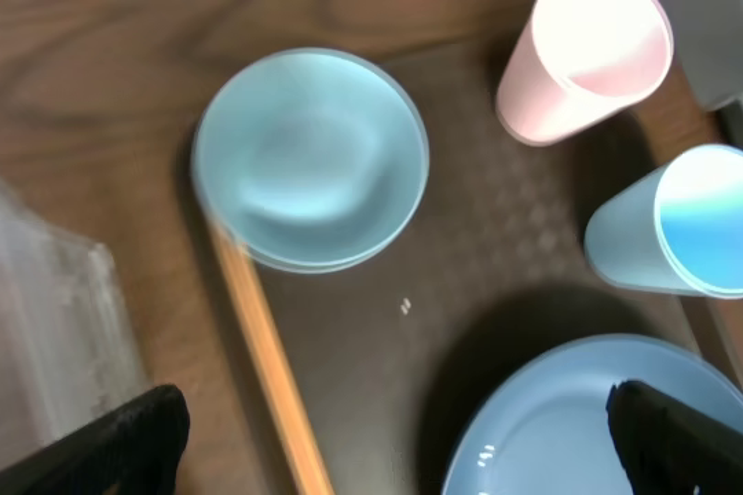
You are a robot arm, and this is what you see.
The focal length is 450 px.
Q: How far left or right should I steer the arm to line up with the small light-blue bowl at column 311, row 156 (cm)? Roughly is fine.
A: left: 6 centimetres
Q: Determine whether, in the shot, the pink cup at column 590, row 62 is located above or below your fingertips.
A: above
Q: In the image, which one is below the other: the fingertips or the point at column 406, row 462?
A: the point at column 406, row 462
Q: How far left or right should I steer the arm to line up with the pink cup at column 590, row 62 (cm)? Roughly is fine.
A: right: 12 centimetres
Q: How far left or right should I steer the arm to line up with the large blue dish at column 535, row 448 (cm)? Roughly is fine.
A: right: 8 centimetres
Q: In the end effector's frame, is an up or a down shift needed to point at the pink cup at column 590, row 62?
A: up
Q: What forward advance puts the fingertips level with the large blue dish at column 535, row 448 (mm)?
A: 120 millimetres
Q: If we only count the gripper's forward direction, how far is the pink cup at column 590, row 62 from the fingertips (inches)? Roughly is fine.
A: 9 inches
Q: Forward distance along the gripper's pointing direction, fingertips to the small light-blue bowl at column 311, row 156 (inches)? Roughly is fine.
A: 8 inches
